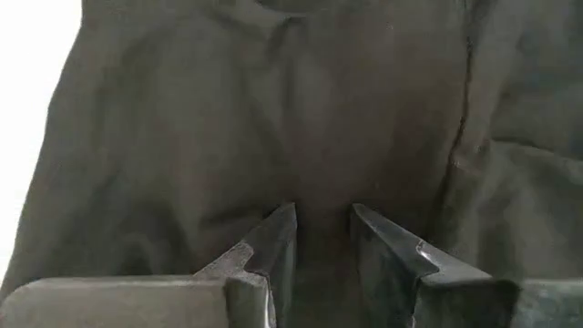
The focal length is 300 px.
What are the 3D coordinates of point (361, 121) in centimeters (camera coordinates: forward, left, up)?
(10.9, -2.5, 1.7)

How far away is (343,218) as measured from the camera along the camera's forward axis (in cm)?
11.1

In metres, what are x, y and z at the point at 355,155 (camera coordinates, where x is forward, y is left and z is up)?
(0.110, -0.023, 0.004)

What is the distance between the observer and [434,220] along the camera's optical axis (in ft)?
0.365

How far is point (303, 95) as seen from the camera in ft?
0.355

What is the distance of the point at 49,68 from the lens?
0.105 meters

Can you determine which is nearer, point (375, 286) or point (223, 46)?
point (375, 286)

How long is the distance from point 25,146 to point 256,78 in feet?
0.293

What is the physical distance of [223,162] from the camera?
0.110 metres

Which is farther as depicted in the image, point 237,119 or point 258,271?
point 237,119

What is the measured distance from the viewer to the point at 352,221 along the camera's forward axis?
0.099 metres

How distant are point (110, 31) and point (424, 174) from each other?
0.415ft

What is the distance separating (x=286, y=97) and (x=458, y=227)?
0.080 meters

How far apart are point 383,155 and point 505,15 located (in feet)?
0.224

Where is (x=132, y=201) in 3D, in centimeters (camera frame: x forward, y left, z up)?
(11.1, 6.1, -1.3)

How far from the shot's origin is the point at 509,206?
10.9 centimetres

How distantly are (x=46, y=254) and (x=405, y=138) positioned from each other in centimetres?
13.6

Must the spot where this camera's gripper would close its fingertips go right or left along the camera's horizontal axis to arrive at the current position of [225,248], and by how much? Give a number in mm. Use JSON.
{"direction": "left", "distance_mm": 36}

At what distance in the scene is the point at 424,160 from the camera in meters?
0.111

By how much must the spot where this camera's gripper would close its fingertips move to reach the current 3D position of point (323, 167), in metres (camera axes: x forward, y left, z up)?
(0.000, -0.001, 0.019)

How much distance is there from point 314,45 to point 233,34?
30 millimetres

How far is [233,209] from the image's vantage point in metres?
0.111

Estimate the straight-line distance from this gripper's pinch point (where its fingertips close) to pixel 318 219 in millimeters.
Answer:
2
